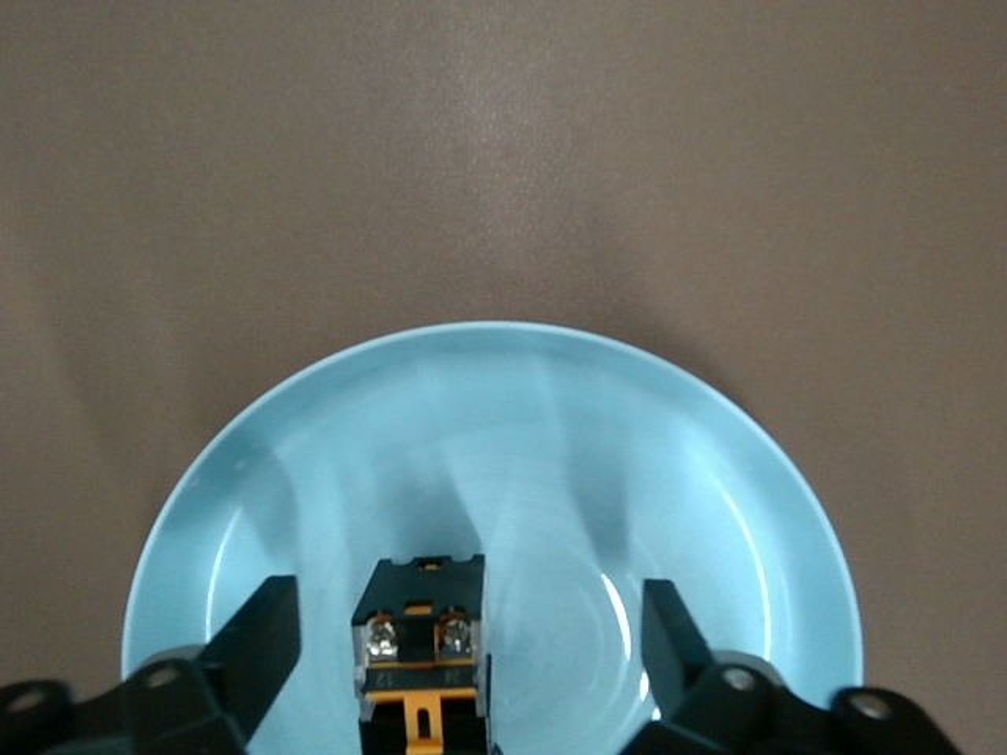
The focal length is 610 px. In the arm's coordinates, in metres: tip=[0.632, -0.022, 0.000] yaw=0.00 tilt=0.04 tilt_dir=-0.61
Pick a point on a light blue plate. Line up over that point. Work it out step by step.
Light blue plate: at (554, 452)
Where the gripper would land: (470, 614)
Gap right in the picture ≈ 0.024 m
Gap up in the picture ≈ 0.044 m
Picture right, in the arm's axes = (cos(yaw), sin(yaw)) = (cos(0.00), sin(0.00)) = (1.000, 0.000)
Picture up, in the arm's axes = (-sin(yaw), cos(yaw)) = (0.000, 1.000)
Move = gap right * picture right + gap up * picture up = 0.024 * (1.000, 0.000) + 0.044 * (0.000, 1.000) = (0.024, 0.044) m
Target = tip + move = (0.632, -0.022) + (0.024, 0.044) = (0.656, 0.022) m
Distance to move = sqrt(0.024^2 + 0.044^2) = 0.050 m
Lined up before moving (within 0.02 m)? 0.050 >= 0.02, so no
